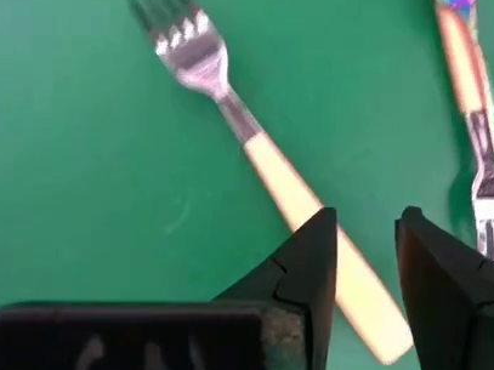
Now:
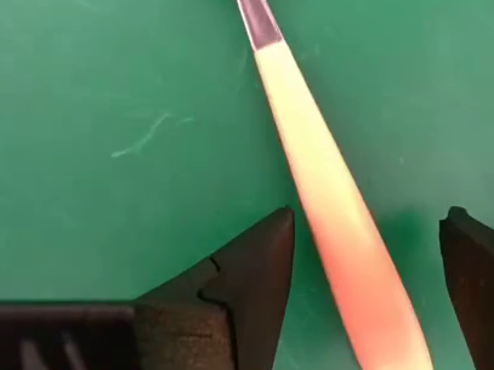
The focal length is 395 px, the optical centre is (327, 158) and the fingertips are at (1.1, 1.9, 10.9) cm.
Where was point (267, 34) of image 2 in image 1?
[250, 130]
